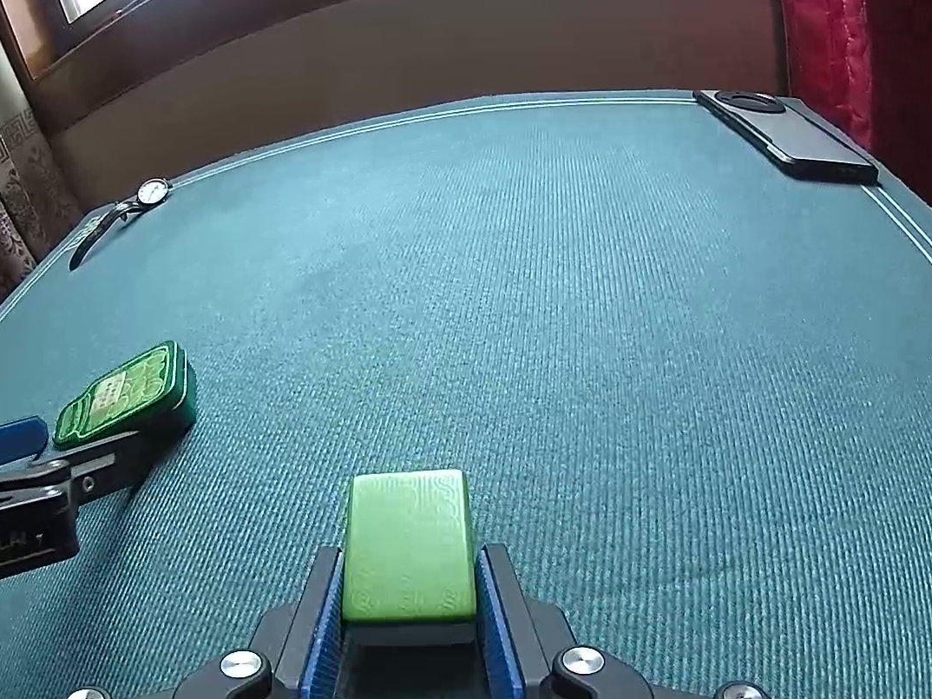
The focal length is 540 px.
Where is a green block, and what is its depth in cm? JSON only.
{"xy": [410, 547], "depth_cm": 11.5}
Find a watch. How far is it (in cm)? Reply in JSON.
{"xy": [136, 204], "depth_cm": 43.0}
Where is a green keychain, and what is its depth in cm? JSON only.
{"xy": [127, 395], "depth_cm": 18.7}
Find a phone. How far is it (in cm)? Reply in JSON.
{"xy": [787, 139], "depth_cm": 24.3}
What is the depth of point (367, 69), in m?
0.531
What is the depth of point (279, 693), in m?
0.071
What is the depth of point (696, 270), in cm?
18.8
